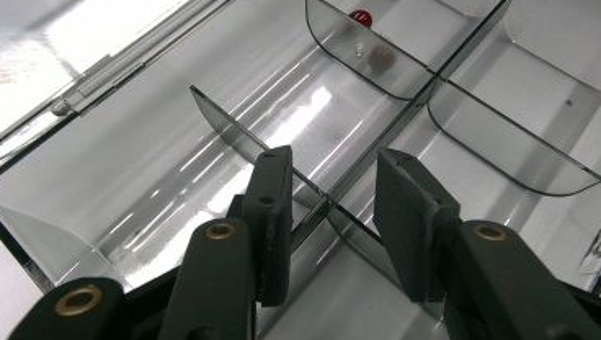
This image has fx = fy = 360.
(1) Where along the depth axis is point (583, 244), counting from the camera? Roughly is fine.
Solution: 121 mm
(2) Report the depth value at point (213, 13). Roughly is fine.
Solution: 164 mm
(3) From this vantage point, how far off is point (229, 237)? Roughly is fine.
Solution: 62 mm
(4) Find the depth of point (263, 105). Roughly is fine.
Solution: 146 mm
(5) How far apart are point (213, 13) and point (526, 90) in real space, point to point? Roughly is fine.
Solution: 142 mm
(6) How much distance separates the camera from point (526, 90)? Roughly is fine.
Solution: 147 mm
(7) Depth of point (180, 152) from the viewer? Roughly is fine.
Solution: 138 mm
